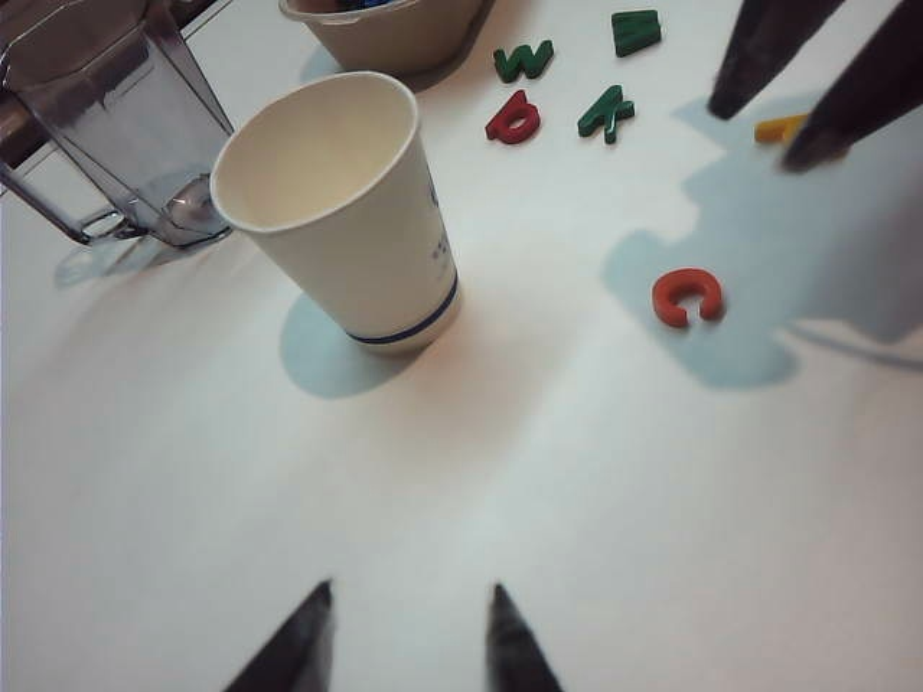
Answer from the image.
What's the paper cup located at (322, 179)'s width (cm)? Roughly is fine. 6 centimetres
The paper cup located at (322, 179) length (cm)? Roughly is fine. 9 centimetres
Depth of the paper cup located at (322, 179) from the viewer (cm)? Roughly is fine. 25 centimetres
